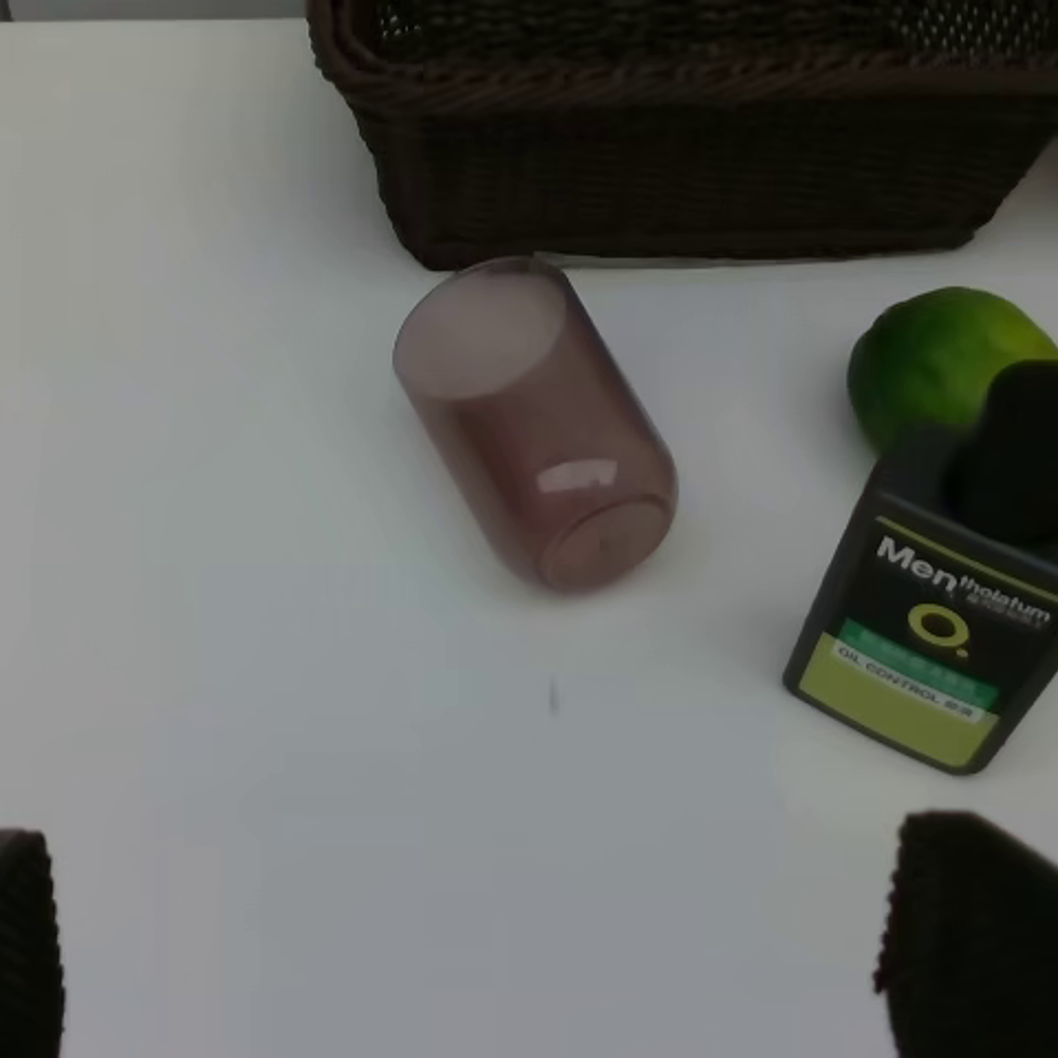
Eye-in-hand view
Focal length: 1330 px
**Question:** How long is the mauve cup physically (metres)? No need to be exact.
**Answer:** about 0.11 metres

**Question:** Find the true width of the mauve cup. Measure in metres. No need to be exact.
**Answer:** about 0.06 metres

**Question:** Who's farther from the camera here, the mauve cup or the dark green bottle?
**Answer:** the mauve cup

